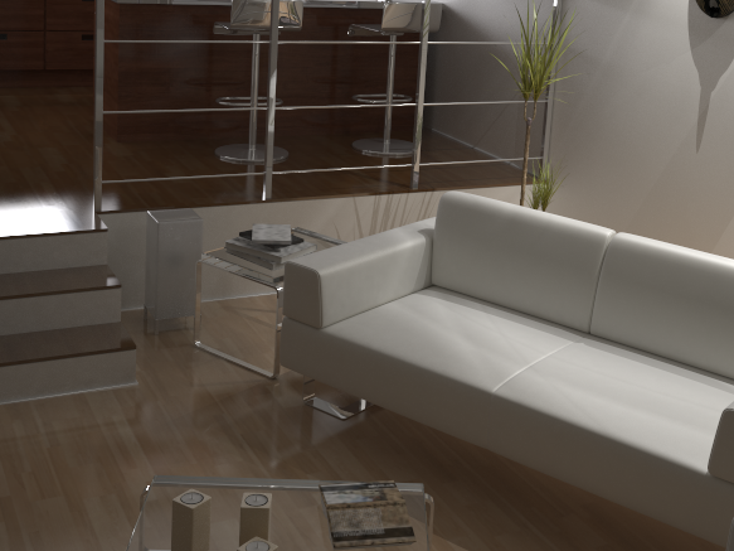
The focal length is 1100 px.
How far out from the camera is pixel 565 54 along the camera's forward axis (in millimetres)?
5416

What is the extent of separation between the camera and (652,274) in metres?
3.68

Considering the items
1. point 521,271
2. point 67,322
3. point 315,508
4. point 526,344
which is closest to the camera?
point 315,508

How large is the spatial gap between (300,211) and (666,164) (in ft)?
5.52

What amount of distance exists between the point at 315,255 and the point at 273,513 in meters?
1.16

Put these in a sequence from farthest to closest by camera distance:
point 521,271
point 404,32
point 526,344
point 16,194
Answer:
1. point 404,32
2. point 16,194
3. point 521,271
4. point 526,344

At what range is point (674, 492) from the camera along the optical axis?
10.1 ft

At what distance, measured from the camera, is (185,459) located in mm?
3739

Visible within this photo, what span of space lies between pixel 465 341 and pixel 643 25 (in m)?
1.98

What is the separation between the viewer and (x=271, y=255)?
14.2 feet

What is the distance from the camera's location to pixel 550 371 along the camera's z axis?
3.52 meters

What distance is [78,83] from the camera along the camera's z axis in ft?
24.6

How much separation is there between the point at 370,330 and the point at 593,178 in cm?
199

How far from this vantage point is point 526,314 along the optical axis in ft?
13.1

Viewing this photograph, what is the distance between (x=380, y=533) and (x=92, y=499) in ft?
3.53

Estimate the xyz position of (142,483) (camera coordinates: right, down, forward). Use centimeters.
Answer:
(-68, 63, 359)

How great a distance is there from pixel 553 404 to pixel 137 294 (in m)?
2.26

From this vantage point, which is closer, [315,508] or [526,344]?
[315,508]

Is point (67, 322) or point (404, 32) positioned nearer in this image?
point (67, 322)

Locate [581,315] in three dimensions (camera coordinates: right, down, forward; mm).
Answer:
(743, 139, 3844)

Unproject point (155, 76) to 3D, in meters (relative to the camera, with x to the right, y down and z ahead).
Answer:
(-1.14, -1.07, 5.95)

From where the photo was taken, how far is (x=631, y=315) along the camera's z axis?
3720 millimetres
